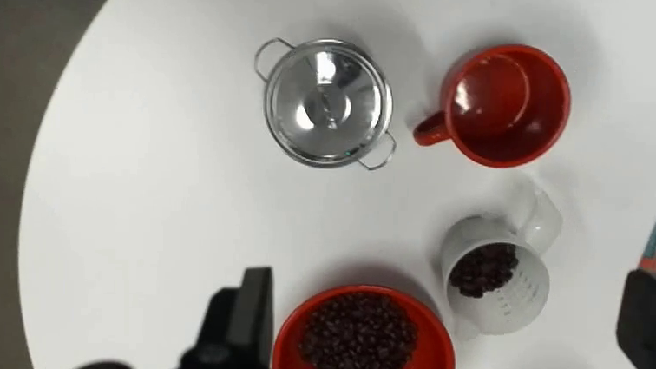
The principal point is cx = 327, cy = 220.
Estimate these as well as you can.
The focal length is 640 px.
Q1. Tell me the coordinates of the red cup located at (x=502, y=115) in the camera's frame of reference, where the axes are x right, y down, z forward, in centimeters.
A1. (15.7, -9.1, 55.7)

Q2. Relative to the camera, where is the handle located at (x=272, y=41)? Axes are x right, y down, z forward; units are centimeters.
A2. (-4.4, -15.3, 54.8)

